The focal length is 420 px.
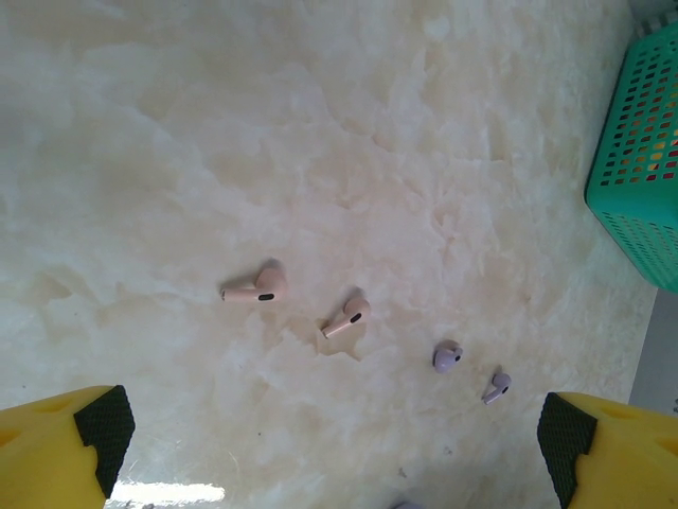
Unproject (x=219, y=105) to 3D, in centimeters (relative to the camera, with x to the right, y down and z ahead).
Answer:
(-5.1, -6.9, 18.8)

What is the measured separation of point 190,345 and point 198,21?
0.469 feet

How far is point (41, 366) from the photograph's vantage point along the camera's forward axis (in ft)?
0.517

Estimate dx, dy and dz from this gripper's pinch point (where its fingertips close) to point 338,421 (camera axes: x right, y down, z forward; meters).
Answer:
(0.003, 0.066, 0.162)

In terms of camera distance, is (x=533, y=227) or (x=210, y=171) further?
(x=533, y=227)

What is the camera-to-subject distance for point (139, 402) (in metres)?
0.182

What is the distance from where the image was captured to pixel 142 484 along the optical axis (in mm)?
186

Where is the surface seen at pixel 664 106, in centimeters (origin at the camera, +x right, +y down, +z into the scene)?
(31.2, -14.2, 38.6)

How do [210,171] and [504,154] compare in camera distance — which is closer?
[210,171]

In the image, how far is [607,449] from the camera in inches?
2.94

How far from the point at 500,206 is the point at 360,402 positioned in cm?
19.2

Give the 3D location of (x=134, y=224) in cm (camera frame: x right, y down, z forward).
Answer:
(-8.2, -1.4, 17.2)

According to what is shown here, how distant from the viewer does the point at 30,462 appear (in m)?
0.064

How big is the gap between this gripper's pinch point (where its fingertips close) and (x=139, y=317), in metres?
0.118

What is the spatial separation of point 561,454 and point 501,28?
1.042 ft

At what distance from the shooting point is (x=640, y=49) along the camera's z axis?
1.421ft

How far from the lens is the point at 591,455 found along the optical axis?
79 mm

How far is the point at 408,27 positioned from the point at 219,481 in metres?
0.278

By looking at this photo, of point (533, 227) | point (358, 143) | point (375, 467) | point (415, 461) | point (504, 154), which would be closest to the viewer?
point (358, 143)

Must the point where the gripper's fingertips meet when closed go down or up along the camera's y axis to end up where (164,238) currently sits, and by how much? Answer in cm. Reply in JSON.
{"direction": "up", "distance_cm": 4.3}

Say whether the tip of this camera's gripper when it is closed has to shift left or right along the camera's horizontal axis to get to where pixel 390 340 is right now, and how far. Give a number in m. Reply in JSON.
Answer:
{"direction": "right", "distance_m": 0.038}

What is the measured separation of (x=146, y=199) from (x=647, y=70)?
0.492m

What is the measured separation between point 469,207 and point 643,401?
1.943 ft

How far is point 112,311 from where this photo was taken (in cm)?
17.1

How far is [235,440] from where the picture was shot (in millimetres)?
213

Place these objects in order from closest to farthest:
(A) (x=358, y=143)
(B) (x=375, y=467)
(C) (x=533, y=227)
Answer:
(A) (x=358, y=143)
(B) (x=375, y=467)
(C) (x=533, y=227)
